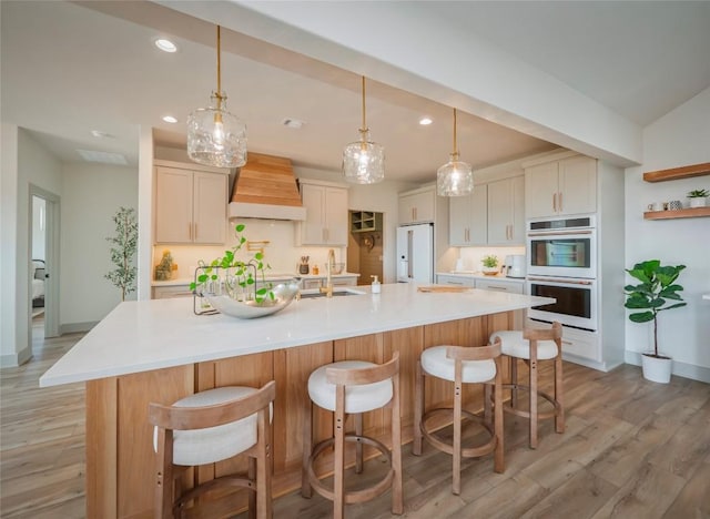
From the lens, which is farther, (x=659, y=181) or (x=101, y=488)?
(x=659, y=181)

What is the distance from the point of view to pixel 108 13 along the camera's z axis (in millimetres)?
1705

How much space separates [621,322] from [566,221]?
134cm

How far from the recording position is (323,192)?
4.89m

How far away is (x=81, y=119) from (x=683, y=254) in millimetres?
6288

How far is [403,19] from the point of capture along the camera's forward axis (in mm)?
1714

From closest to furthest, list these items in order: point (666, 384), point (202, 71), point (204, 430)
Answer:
point (204, 430)
point (202, 71)
point (666, 384)

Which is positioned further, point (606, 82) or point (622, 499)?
point (606, 82)

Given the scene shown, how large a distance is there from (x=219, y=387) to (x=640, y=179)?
15.1 feet

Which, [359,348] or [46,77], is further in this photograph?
[46,77]

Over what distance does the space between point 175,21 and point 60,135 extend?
3.09m

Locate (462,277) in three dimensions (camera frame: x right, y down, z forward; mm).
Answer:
(1635, 280, 4777)

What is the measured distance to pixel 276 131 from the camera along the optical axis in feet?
11.5

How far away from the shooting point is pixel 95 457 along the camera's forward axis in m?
1.26

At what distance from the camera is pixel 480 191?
482 centimetres

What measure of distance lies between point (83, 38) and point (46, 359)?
3614 mm

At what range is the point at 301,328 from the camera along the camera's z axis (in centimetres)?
147

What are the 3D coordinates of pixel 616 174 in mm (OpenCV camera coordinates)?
(2939, -955, 3520)

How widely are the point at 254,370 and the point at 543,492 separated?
5.48ft

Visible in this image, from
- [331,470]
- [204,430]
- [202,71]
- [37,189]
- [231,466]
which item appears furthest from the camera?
[37,189]

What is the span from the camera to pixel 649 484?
1.76 metres

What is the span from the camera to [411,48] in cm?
174

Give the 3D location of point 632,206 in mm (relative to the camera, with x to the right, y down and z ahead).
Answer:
(3174, -602, 3572)
